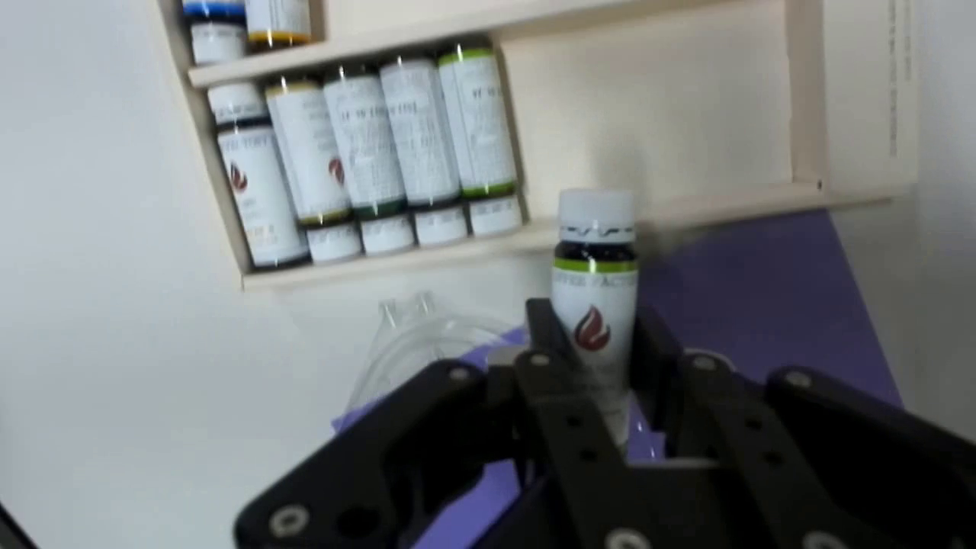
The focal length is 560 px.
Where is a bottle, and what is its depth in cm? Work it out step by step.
Position in the image: (595, 265)
Edge pixels: (557, 315), (634, 319)
Span in the image = √((634 − 557)² + (319 − 315)²) = 77 px
True span ≈ 2.2 cm
Depth = focal length × true span / span in the image = 560 × 2.2 / 77 = 16.0 cm
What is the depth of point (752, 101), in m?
0.241
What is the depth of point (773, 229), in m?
0.261
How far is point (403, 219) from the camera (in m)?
0.243
